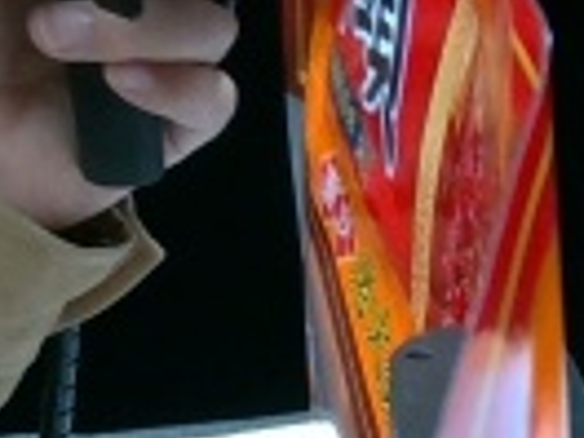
Q1. Depth of the point at (581, 50) from the viewer? [mm]
A1. 1136 millimetres.

Q2. Depth of the point at (121, 86) from the viewer? [mm]
A2. 262 millimetres.

Q3. Depth of the point at (351, 77) from the viewer? [mm]
A3. 176 millimetres.

Q4. Depth of the point at (126, 90) from the viewer? [mm]
A4. 262 millimetres.

